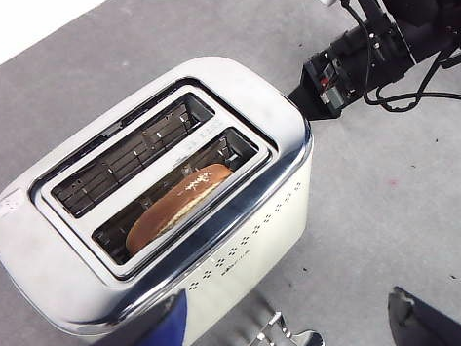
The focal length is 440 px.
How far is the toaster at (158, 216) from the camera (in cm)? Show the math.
Actual size: about 25.0 cm
Opposite edges: (39, 312), (296, 107)
Apparent size = sqrt((296 - 39)^2 + (312 - 107)^2) = 329 px
Distance = focal length * actual size / apparent size = 440 * 25.0 / 329 = 33.4 cm
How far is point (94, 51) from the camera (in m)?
0.649
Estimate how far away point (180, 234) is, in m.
0.324
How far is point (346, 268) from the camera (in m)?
0.503
